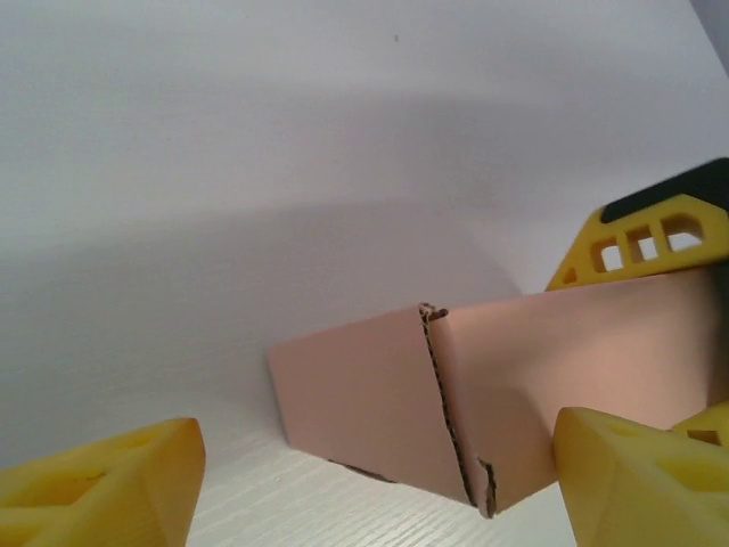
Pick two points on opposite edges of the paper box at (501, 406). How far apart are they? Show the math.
True size ≈ 4.0 cm
Opposite edges: (489, 303), (514, 503)
Size in pixels = √((514 − 489)² + (503 − 303)²) = 202 px
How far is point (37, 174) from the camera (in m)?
0.153
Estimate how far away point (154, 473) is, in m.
0.076
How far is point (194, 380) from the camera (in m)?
0.158
